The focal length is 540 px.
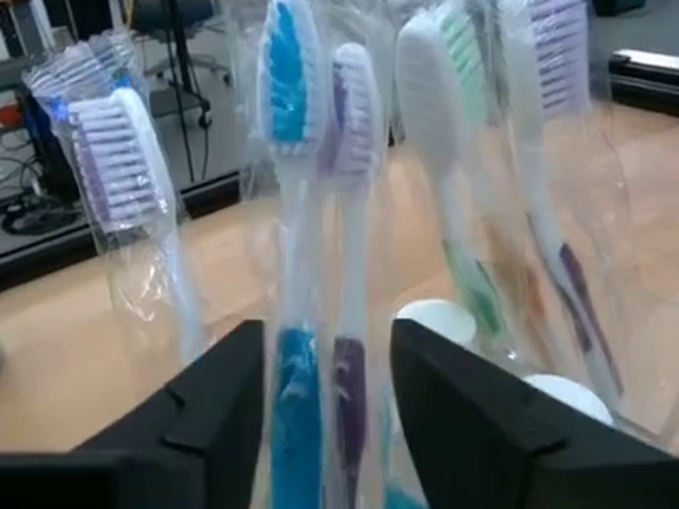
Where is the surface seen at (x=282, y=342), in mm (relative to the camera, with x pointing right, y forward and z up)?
(-11, 104, -17)

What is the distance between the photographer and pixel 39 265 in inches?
13.20

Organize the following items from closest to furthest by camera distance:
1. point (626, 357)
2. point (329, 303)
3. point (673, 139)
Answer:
1. point (329, 303)
2. point (626, 357)
3. point (673, 139)

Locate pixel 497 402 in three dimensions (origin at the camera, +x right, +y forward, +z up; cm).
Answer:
(2.0, 7.4, -1.9)

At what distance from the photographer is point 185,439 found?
0.06 metres

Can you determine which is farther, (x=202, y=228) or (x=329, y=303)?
(x=202, y=228)

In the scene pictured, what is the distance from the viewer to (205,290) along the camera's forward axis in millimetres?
322

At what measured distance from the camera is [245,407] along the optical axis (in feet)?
0.26

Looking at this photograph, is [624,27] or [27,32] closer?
[27,32]

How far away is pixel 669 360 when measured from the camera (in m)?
0.27

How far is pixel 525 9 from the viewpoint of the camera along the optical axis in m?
0.11

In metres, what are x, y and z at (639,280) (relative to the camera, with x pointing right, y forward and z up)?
(0.165, 0.322, -0.014)

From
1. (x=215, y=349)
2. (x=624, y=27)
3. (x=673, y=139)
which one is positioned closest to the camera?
(x=215, y=349)

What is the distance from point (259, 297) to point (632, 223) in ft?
0.81

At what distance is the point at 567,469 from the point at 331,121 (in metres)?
0.07

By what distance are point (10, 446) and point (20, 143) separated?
2.54m

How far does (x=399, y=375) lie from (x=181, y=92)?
309.9 centimetres

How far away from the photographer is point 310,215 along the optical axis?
104 millimetres

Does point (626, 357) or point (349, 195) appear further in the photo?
point (626, 357)

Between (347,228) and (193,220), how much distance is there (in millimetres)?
305

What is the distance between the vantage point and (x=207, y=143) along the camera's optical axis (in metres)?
2.68

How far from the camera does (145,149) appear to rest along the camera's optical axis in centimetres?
10.8

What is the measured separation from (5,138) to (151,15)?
37.91 inches
